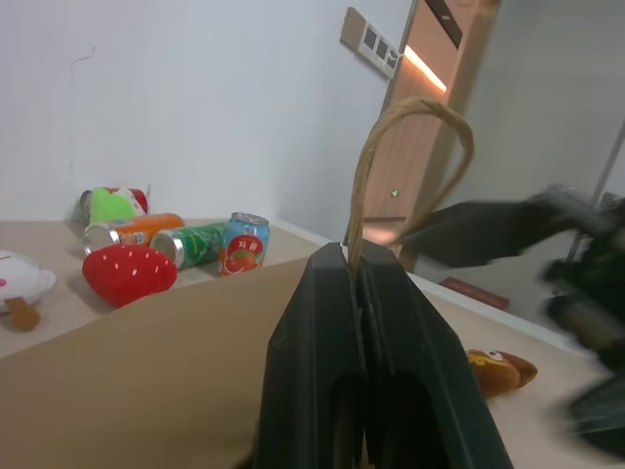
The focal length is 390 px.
3D distance between point column 71, row 59 and point column 114, row 179: 18.5 cm
point column 191, row 267 camera depth: 53.3 cm
depth to point column 61, row 168: 56.1 cm
farther object (point column 71, row 59 | point column 406, row 26): point column 406, row 26
point column 114, row 179 depth: 63.2 cm
distance point column 61, row 168 to point column 191, row 267: 25.1 cm
depth order point column 498, row 214 vs point column 193, row 277 - farther: point column 193, row 277
